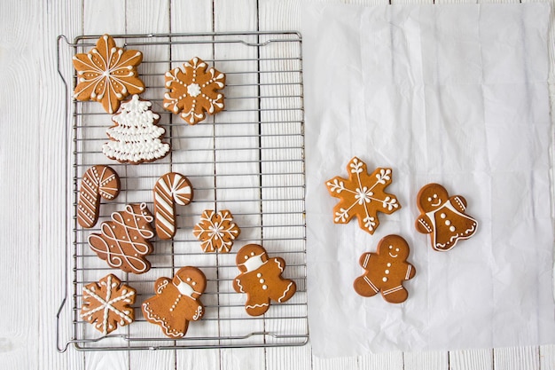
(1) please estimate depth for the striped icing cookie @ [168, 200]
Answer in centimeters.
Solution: Estimated at 72.7 centimeters.
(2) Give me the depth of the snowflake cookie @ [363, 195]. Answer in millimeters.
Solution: Somewhere near 733 millimeters.
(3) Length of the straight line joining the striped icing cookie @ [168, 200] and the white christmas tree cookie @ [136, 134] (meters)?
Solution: Around 0.081 meters, point to point.
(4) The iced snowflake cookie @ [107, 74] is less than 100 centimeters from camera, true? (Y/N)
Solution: Y.
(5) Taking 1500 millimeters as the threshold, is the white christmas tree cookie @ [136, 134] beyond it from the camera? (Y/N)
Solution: N.
